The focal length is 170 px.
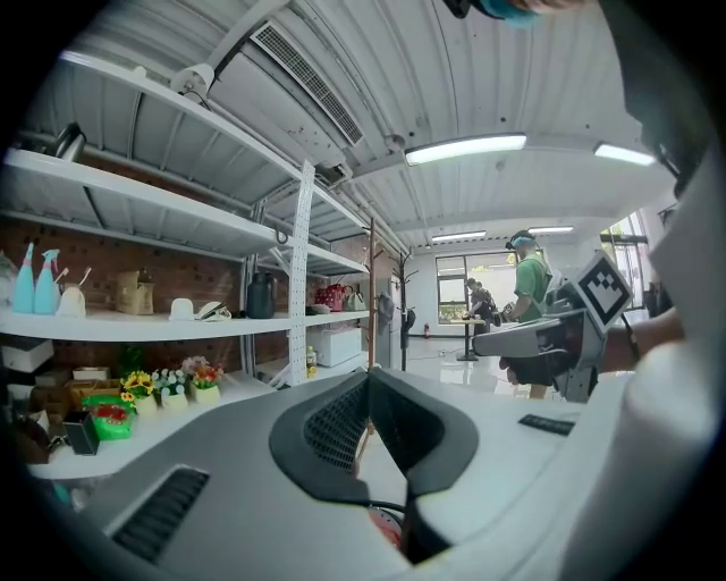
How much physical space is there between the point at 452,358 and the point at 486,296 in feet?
4.481

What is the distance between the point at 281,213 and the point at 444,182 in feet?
7.737

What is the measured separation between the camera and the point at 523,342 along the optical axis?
0.445 ft

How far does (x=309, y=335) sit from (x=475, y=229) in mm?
4547

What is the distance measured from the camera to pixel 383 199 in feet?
9.130

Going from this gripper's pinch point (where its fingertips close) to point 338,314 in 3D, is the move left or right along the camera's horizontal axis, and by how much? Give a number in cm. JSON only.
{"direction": "left", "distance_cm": 20.7}

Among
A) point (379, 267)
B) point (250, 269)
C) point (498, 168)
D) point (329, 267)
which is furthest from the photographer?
point (379, 267)

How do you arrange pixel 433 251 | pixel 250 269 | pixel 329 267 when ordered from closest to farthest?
pixel 250 269 < pixel 329 267 < pixel 433 251

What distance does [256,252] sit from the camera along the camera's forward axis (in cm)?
96.7

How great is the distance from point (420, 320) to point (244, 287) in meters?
4.880

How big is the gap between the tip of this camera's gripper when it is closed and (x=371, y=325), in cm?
105.5

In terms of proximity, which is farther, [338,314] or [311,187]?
[338,314]

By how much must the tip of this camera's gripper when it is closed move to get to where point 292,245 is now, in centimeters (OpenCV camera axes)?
(-39.6, -29.0, 72.8)

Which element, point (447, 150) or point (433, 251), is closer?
point (447, 150)

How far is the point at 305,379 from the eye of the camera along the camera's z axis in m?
0.869

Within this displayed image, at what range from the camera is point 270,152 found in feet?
2.187

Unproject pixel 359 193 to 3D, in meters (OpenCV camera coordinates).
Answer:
(-0.098, -1.272, 2.058)

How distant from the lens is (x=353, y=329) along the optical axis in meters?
1.538

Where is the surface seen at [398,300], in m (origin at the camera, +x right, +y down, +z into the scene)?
(0.545, 0.158, 2.862)

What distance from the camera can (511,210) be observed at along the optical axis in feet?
8.975

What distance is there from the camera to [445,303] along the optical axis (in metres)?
5.048

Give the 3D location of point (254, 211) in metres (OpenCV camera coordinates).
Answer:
(-0.897, -0.637, 1.163)

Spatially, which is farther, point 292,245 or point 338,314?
point 338,314

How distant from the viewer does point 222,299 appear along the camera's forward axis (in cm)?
101.8

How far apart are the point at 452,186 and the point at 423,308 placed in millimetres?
3599

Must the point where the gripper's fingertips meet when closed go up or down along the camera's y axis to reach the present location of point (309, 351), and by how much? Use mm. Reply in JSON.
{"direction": "down", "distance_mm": 347}

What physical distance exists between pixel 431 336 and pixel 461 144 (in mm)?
4860
